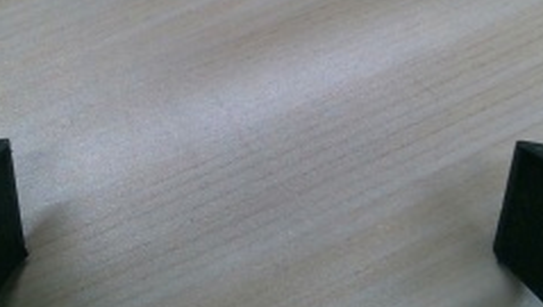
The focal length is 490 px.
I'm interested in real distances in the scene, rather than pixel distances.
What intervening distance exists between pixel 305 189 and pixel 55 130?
0.186 ft

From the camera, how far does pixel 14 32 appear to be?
114 mm

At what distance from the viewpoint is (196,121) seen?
11.0 cm

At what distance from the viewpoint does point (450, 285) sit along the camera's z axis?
0.102m

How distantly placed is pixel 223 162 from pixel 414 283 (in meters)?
0.045

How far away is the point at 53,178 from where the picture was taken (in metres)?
0.101

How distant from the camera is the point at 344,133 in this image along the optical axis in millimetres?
112

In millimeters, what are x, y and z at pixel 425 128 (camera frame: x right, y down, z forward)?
(34, -6, 115)

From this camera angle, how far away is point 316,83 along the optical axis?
11.7 cm

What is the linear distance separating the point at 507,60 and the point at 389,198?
0.048 meters

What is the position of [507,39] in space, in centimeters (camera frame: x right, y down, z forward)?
(5.8, -2.8, 12.7)

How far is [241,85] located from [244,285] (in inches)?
1.77

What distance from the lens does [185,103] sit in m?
0.111

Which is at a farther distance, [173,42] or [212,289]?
[173,42]

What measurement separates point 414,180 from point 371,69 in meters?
0.028

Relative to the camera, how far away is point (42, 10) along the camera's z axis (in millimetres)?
117

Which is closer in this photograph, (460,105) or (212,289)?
(212,289)

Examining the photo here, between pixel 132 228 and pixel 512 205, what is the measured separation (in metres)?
0.069

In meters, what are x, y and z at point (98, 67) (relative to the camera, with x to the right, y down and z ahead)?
(-0.041, -0.021, 0.113)

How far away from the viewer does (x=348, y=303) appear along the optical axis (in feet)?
0.323
